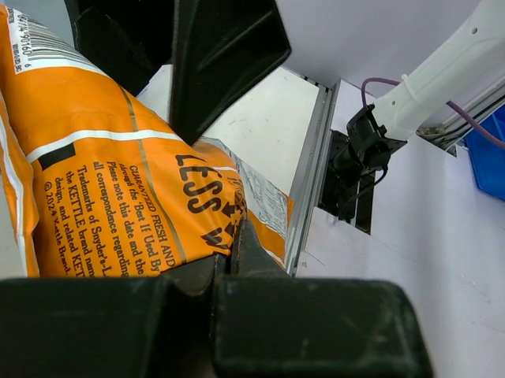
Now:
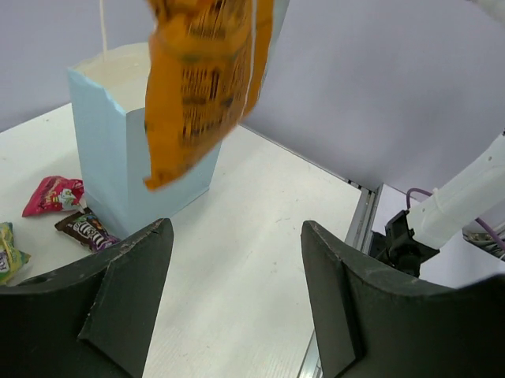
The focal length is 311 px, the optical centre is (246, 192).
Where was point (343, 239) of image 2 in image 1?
[302, 140]
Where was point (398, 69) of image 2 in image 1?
out of view
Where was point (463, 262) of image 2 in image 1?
[415, 156]
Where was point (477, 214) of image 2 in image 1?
[448, 97]
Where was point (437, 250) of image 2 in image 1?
[405, 142]
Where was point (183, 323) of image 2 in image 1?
hidden
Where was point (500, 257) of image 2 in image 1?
[446, 150]
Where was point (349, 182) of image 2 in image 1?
[306, 78]
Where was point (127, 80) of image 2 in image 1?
out of view
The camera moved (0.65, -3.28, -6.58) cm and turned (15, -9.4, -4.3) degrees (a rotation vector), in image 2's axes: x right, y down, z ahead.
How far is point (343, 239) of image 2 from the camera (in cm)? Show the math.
Match in image 1: (302, 140)
Lens distortion: small
Without the rotation = (302, 140) rotated by (-15, 9.4, 4.3) degrees = (357, 228)
Shift in x = 357 − 343 = 14 px
Pixels from centre = 357 − 246 = 111 px
Depth = (focal length × move right − pixels from centre × move ahead) ÷ shift = (311 × 0.65 − 111 × (-6.58)) ÷ 14 = (202.15 − (-730.38)) ÷ 14 = 932.53 ÷ 14 = 66.6 cm
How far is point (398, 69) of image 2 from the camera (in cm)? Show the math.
Match in image 1: out of view, so can't triangulate
Estimated depth ≈ 64.5 cm
